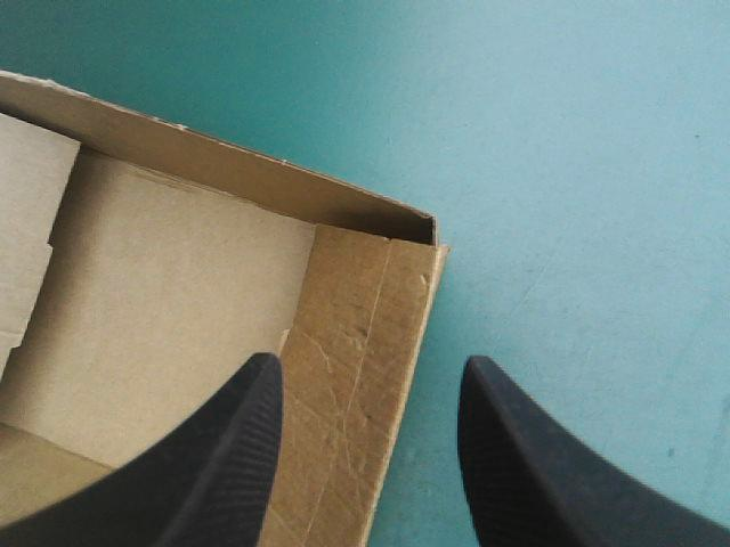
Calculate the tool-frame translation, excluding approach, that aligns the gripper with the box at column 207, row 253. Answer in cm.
left: 9.6 cm; down: 5.0 cm

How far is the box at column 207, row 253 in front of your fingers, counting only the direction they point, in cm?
about 21.0 cm

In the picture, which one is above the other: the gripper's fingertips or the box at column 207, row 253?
the box at column 207, row 253

